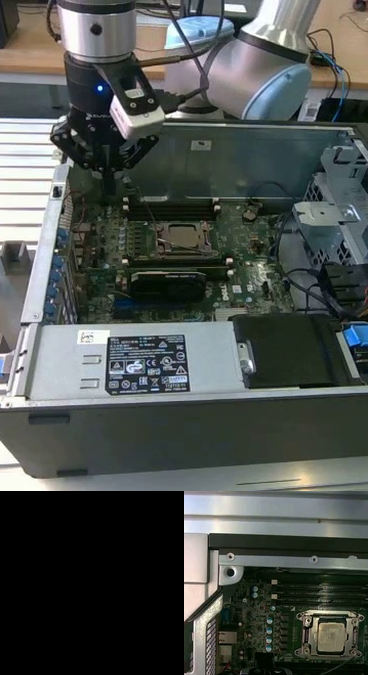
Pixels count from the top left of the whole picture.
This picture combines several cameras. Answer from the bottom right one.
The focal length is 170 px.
1. width of the cpu at (330,636)? Measure in cm.
Approximately 4.3 centimetres.
2. Along the viewing direction, how far away is the cpu at (330,636)? Measure in cm.
I'd estimate 24.4 centimetres.
